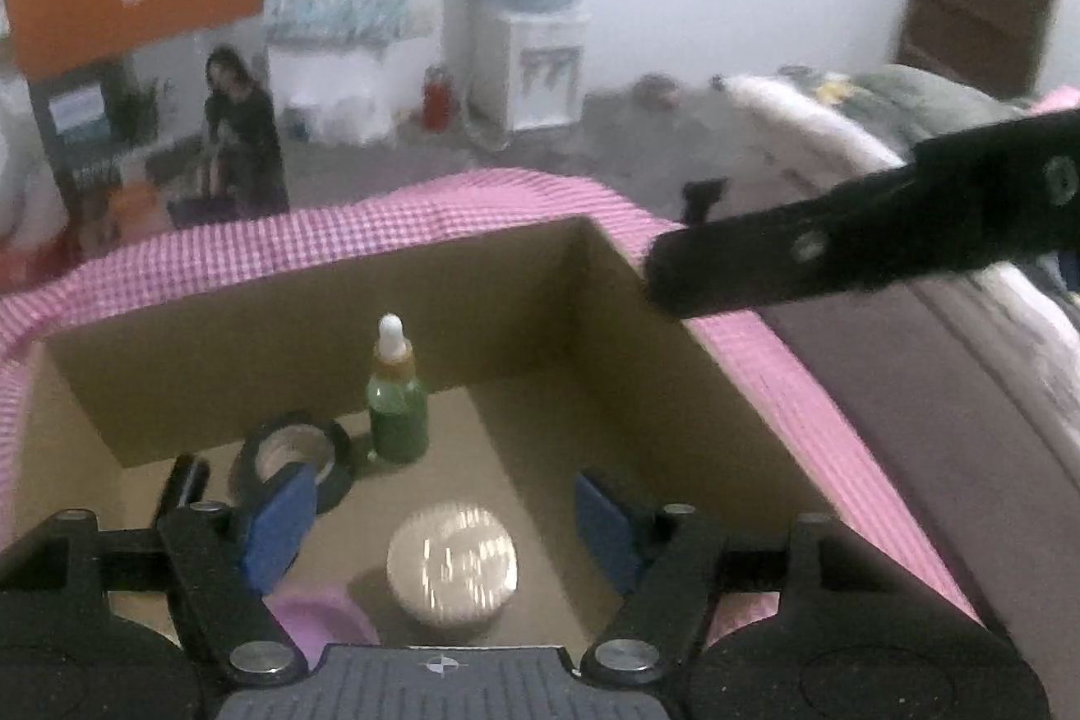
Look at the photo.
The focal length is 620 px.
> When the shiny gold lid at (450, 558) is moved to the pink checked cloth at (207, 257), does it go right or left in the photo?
left
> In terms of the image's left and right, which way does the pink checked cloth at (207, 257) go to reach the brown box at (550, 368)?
right
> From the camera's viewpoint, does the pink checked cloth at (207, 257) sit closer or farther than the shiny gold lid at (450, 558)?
farther
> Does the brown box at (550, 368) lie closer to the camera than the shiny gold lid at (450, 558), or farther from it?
farther
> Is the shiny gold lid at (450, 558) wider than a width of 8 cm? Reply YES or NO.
NO.
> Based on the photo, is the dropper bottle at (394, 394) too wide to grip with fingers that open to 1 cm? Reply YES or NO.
YES.
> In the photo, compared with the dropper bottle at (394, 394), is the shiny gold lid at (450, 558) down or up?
down
